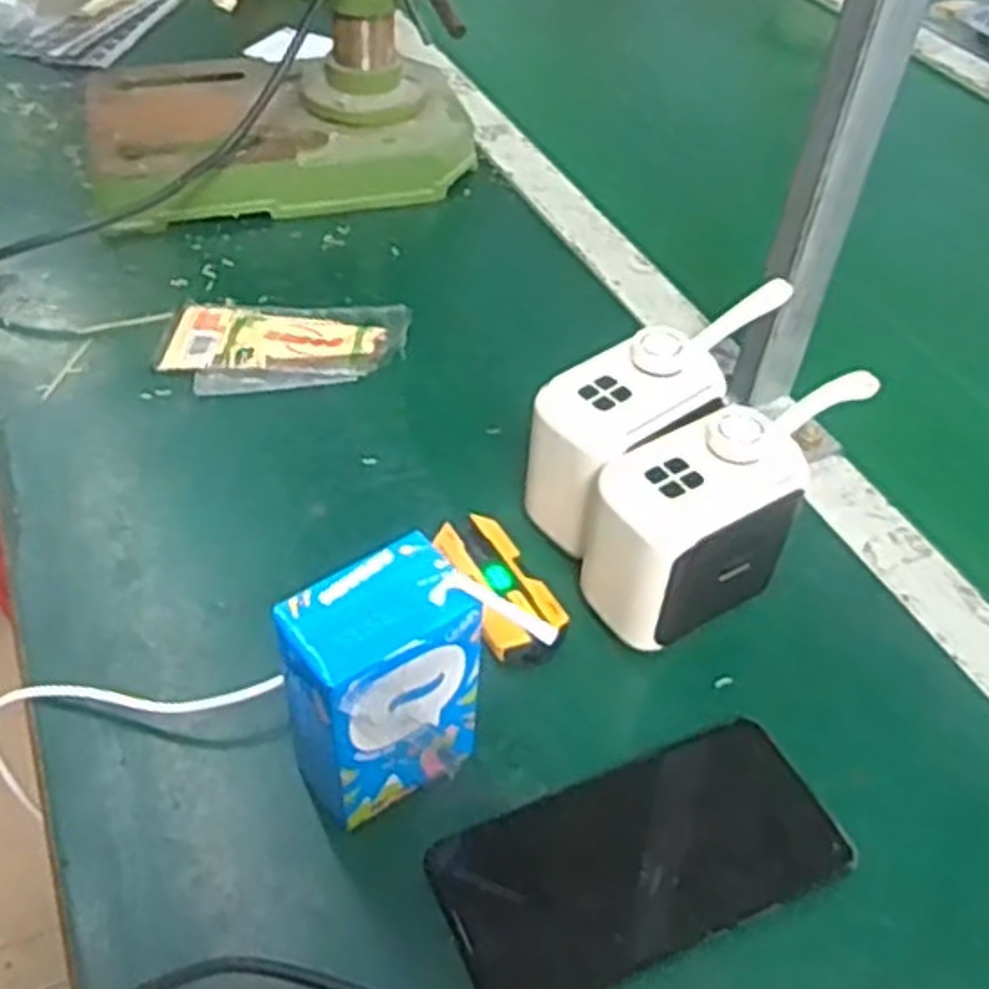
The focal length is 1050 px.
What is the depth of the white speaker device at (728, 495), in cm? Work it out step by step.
Endpoints: (580, 566), (879, 390)
Physical size: about 15.8 cm
Size in pixels = sqrt((879 - 580)^2 + (566 - 390)^2) = 347 px
Distance from the camera = focal length * physical size / size in pixels = 1050 * 15.8 / 347 = 47.8 cm
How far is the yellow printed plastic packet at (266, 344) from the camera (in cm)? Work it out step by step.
Endpoints: (164, 346), (399, 349)
Physical size: about 14.3 cm
Size in pixels = sqrt((399 - 164)^2 + (349 - 346)^2) = 235 px
Distance from the camera = focal length * physical size / size in pixels = 1050 * 14.3 / 235 = 63.9 cm
